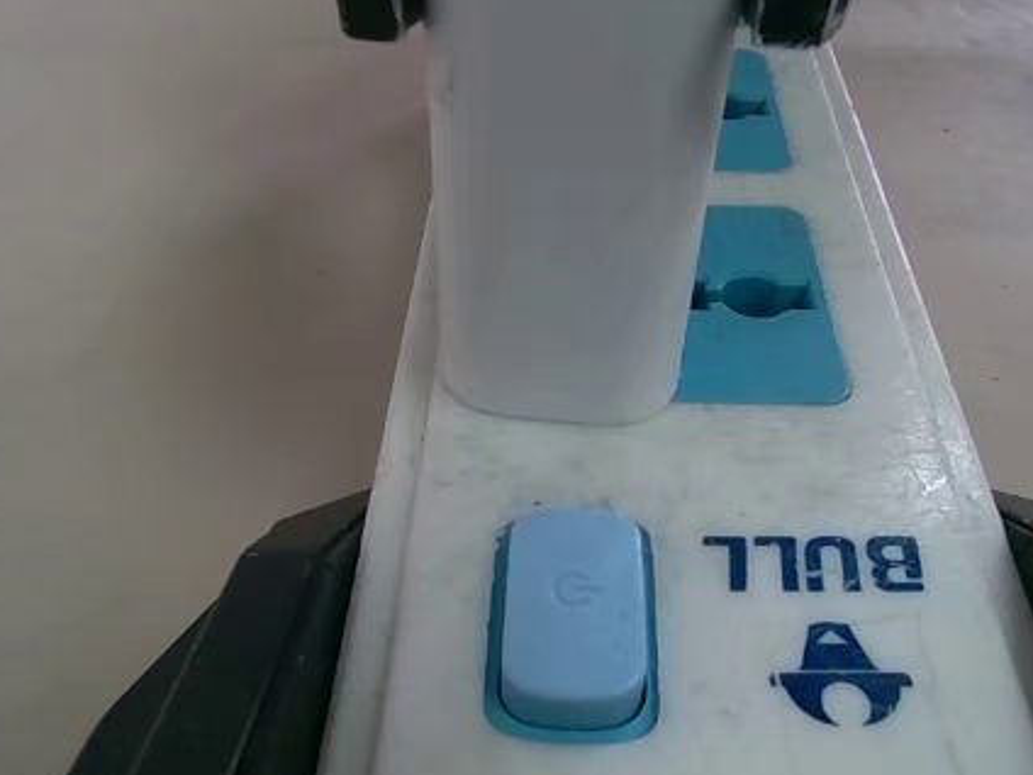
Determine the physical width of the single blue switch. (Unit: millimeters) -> 13 millimetres
